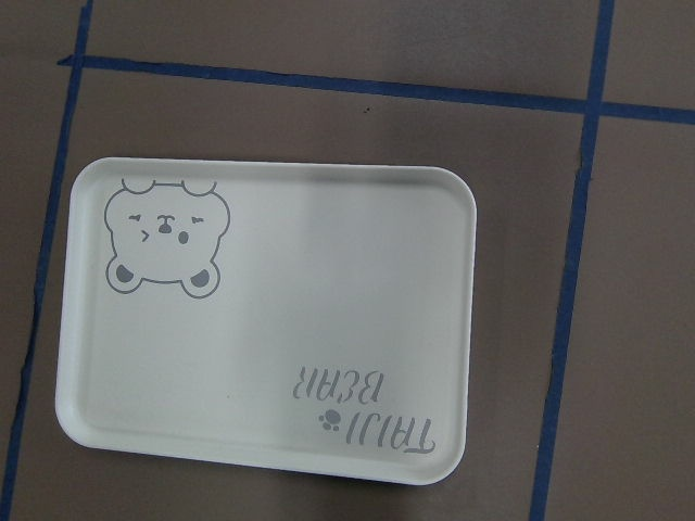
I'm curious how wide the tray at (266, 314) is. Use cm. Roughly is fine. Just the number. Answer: 31
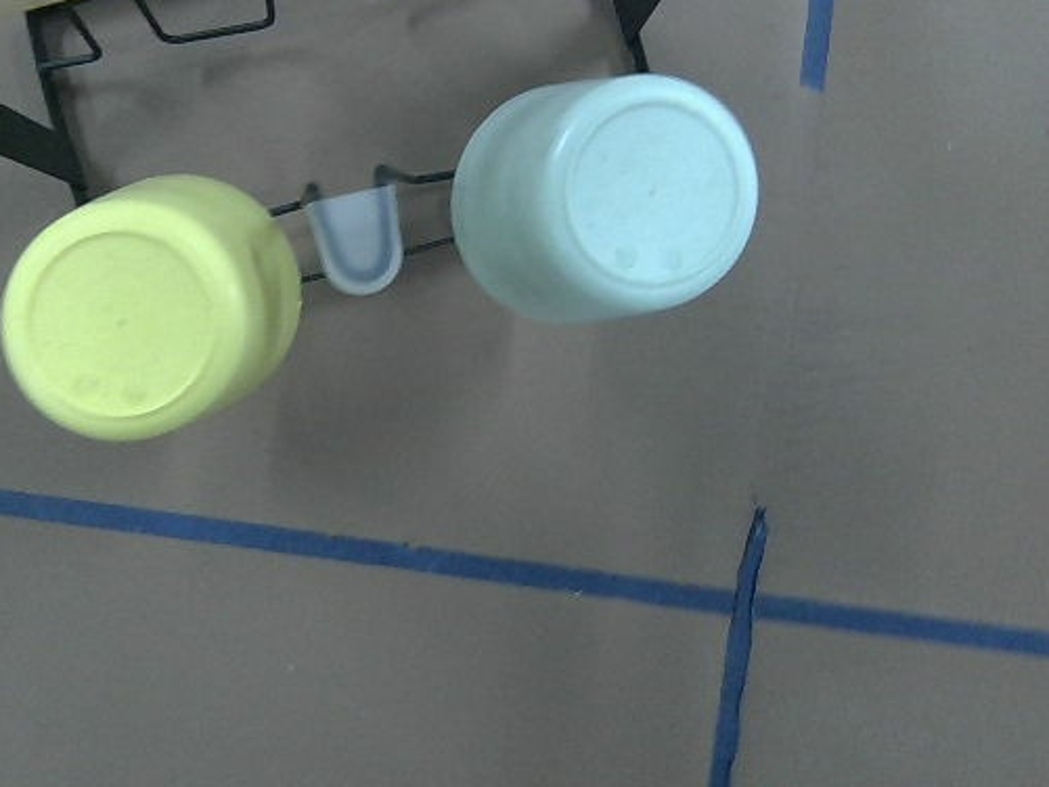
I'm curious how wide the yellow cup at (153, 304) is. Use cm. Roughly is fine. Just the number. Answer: 6
